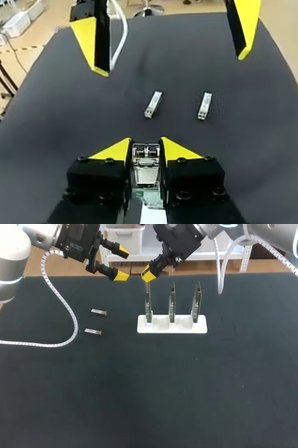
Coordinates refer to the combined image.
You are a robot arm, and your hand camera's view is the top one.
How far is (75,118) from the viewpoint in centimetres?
38.0

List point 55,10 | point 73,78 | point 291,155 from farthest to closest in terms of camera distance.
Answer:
point 55,10 > point 73,78 > point 291,155

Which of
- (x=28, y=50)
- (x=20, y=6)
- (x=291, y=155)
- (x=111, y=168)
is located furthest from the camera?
(x=20, y=6)

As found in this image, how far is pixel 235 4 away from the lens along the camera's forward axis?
3.64 inches

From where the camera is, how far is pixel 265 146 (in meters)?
0.29

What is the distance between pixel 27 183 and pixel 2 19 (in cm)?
424.1

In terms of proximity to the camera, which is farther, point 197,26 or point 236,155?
point 197,26

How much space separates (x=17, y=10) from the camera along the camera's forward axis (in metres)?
2.65

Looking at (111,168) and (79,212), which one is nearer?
(79,212)

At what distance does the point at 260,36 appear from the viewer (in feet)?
1.42

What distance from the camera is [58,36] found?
1.887ft

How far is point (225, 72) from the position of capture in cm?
38.9

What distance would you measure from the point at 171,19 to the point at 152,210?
1.625 ft

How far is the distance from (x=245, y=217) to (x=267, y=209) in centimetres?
3.5

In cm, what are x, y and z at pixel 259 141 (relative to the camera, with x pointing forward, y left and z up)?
(29.4, -18.1, -5.9)

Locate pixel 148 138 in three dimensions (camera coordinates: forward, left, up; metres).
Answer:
(0.335, 0.001, -0.045)

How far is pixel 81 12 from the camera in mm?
115

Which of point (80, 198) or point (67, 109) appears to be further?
point (67, 109)

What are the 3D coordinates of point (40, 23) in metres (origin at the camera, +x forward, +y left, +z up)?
(2.400, 1.631, 1.217)

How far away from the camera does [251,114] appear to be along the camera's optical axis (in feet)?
1.06

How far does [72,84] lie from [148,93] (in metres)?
0.18

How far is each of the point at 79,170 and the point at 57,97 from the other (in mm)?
374

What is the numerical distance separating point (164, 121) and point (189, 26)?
299mm
